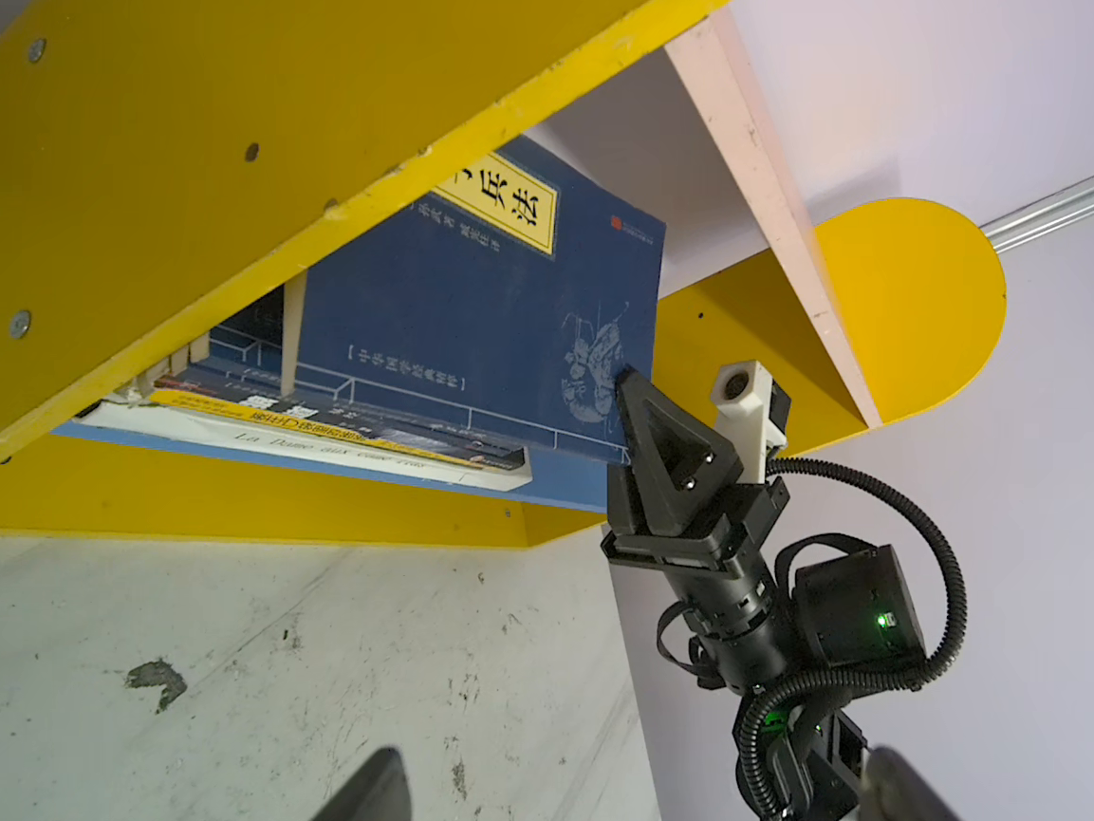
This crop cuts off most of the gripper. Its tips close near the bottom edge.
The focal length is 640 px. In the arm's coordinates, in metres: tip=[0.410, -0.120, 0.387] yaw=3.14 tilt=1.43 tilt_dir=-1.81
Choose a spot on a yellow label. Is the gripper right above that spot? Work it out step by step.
Yellow label: pixel (491, 187)
Where the gripper would land: left of the image
Offset right in the image ≈ -0.017 m (measured in the arm's xy plane; from this camera angle, the point appears right of the landing spot)
Offset up in the image ≈ 0.236 m
Image right, in the arm's axes = (cos(yaw), sin(yaw)) = (cos(3.14), sin(3.14)) = (-1.000, 0.002)
Image up, in the arm's axes = (-sin(yaw), cos(yaw)) = (-0.002, -1.000)
Move = offset right * image right + offset up * image up = -0.017 * (-1.000, 0.002) + 0.236 * (-0.002, -1.000) = (0.017, -0.236) m
Target = tip + move = (0.410, -0.120) + (0.017, -0.236) = (0.427, -0.356) m
Length of the move = sqrt(0.017^2 + (-0.236)^2) = 0.237 m
Lined up (within 0.02 m)? 0.237 >= 0.02, so no
